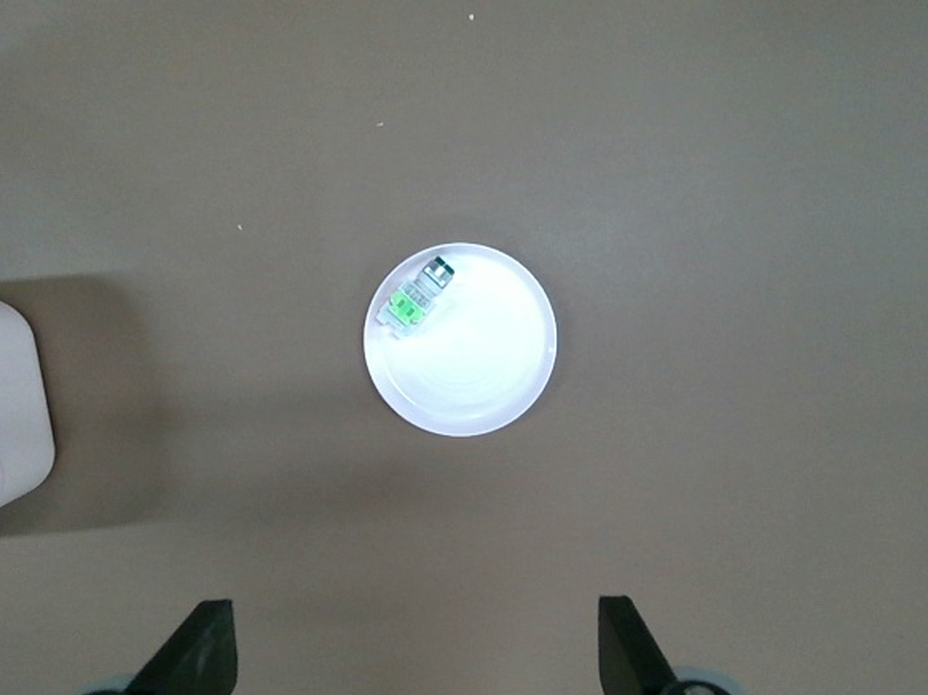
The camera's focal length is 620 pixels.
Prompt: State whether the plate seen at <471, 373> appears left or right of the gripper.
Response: To center on the plate seen at <471, 373>, the arm must translate right.

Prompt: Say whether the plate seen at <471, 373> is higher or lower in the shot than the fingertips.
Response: In the shot, the plate seen at <471, 373> appears higher than the fingertips.

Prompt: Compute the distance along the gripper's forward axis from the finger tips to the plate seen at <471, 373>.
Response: Depth-wise, along the approach, the plate seen at <471, 373> lies in front of the fingers by 44.6cm.

